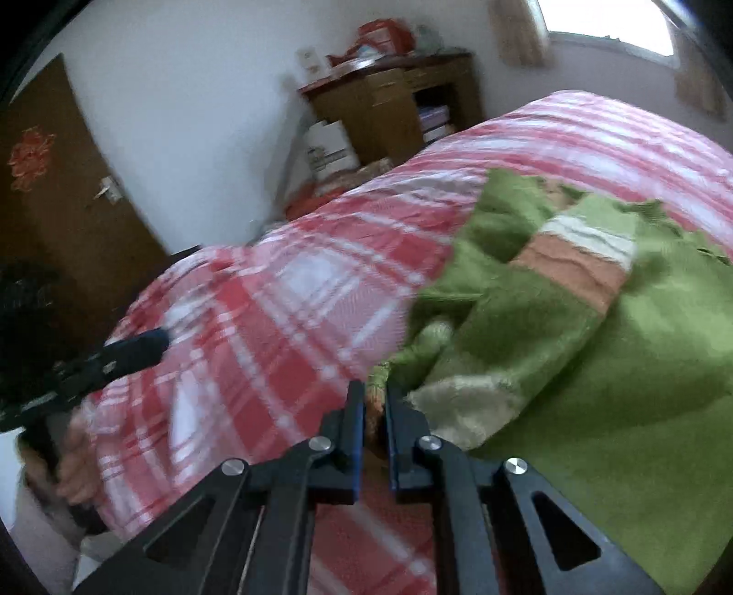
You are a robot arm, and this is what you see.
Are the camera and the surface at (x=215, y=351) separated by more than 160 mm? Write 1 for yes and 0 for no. 1
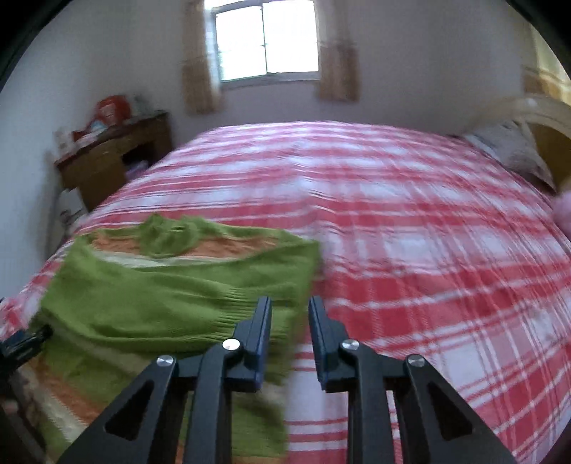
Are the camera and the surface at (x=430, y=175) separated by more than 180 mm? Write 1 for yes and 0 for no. 1
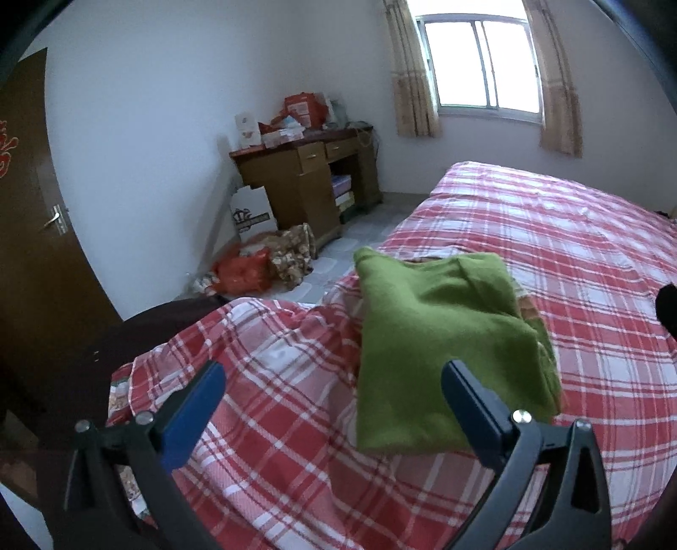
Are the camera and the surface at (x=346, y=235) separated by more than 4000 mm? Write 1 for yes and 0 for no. 0
